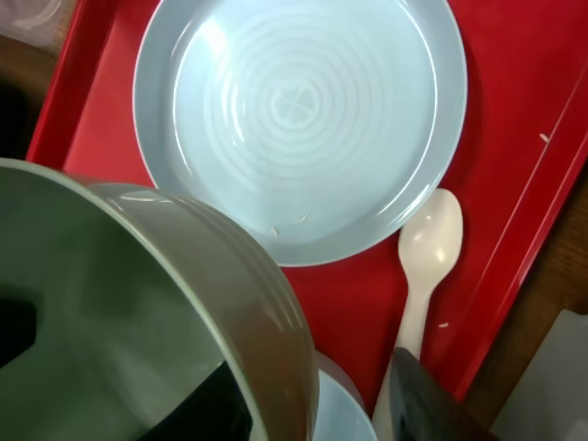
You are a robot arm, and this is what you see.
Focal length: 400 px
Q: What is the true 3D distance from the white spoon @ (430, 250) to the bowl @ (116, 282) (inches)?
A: 6.0
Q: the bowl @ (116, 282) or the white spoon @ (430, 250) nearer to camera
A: bowl
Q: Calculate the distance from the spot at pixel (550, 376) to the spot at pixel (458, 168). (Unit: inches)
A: 4.6
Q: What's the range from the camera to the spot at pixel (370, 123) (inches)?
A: 8.7
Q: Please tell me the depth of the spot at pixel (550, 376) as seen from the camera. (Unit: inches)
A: 7.6
